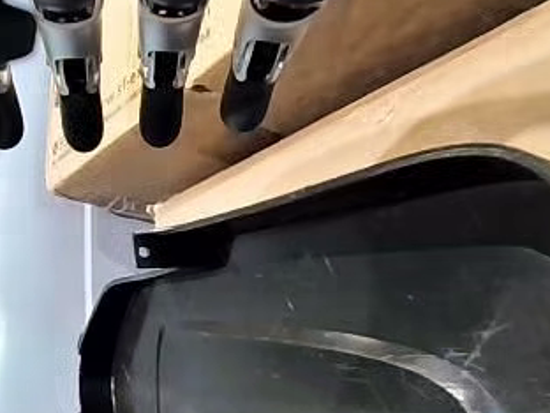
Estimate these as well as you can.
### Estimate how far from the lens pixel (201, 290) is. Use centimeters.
Roughly 25.0 centimeters

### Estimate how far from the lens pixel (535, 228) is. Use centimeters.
Roughly 15.3 centimeters

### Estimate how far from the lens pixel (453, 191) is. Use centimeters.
Roughly 16.9 centimeters

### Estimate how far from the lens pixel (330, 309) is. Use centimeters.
Roughly 19.8 centimeters

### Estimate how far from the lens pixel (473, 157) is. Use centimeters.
Roughly 15.0 centimeters

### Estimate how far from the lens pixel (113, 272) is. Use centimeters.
Roughly 33.8 centimeters

